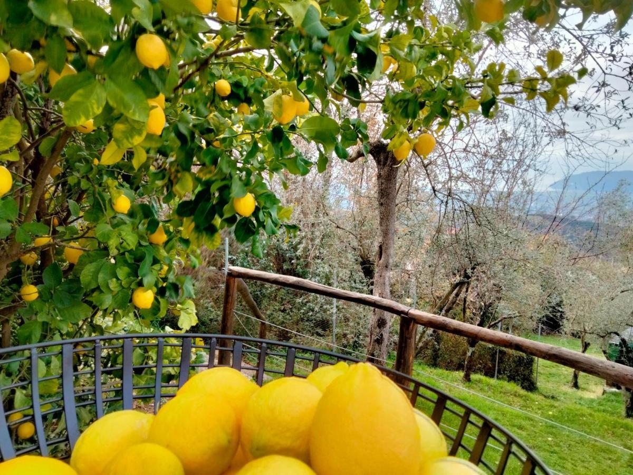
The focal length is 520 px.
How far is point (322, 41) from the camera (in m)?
1.634
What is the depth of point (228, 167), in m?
1.985
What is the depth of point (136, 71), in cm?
146.8
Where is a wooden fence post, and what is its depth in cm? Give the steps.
Location: (227, 319)
Opposite edges: (223, 364), (231, 275)
Apparent size = √((231 - 223)² + (364 - 275)²) = 89 px
Actual size ≈ 83.3 cm
Depth = focal length × actual size / apparent size = 520 × 83.3 / 89 = 486.7 cm
